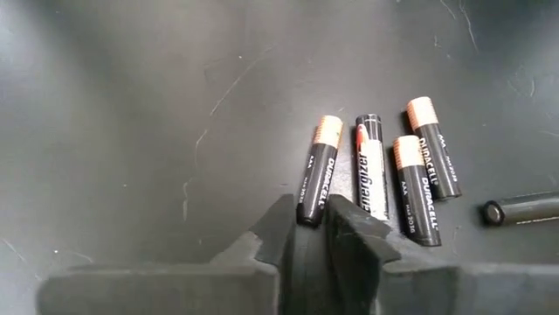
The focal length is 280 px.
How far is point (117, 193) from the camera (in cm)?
10.7
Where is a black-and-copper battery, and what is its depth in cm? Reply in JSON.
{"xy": [422, 224], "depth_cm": 9.8}
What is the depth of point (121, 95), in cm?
12.0
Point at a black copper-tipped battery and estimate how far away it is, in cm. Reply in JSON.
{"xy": [320, 161], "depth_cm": 10.6}
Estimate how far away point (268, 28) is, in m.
0.133
